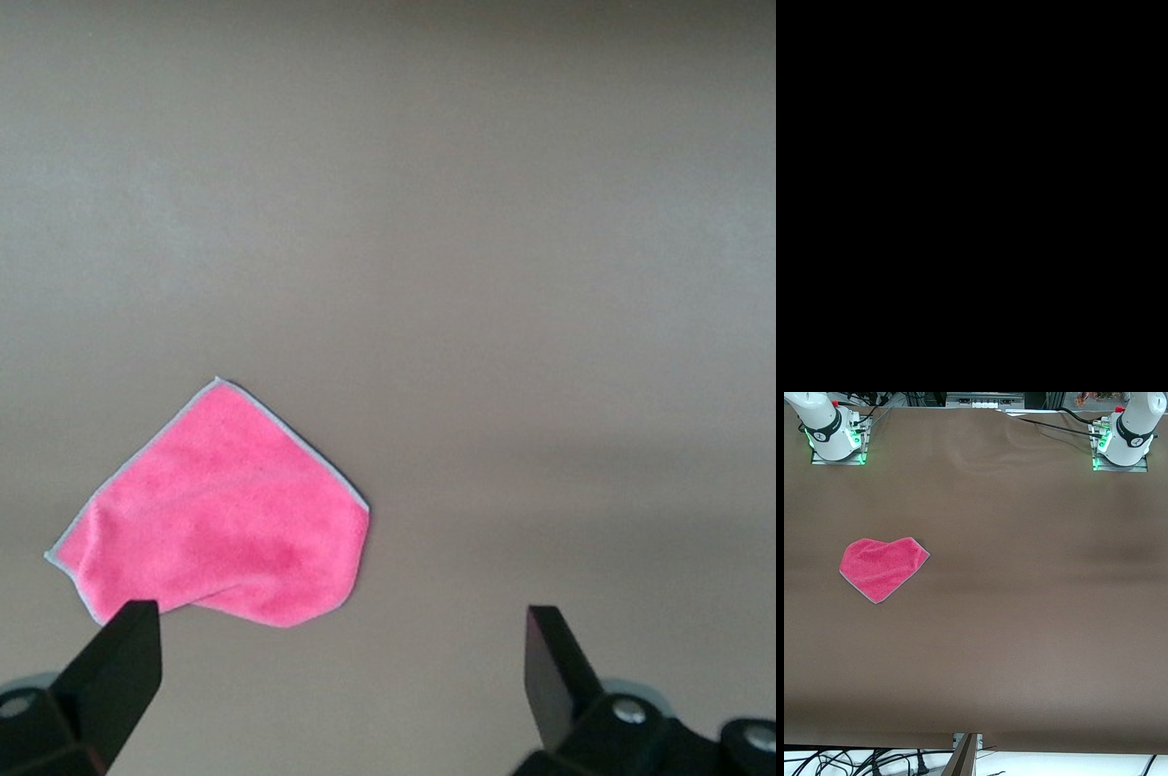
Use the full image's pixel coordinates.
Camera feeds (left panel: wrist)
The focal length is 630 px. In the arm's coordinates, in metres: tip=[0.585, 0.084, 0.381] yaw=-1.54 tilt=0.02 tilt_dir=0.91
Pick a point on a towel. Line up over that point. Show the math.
Towel: pixel (217, 518)
Where the gripper would land: (380, 413)
Offset right in the picture ≈ -0.145 m
Offset up in the picture ≈ -0.093 m
Picture right, in the arm's axes = (cos(yaw), sin(yaw)) = (cos(-1.54), sin(-1.54)) = (0.031, -1.000)
Picture up, in the arm's axes = (-sin(yaw), cos(yaw)) = (1.000, 0.031)
Move = offset right · picture right + offset up · picture up = -0.145 · (0.031, -1.000) + (-0.093) · (1.000, 0.031) = (-0.097, 0.142) m
Goal = tip + move = (0.585, 0.084) + (-0.097, 0.142) = (0.488, 0.226) m
Length of the move = √((-0.097)² + 0.142²) = 0.172 m
Lined up already (within 0.02 m)? 0.172 ≥ 0.02, so no
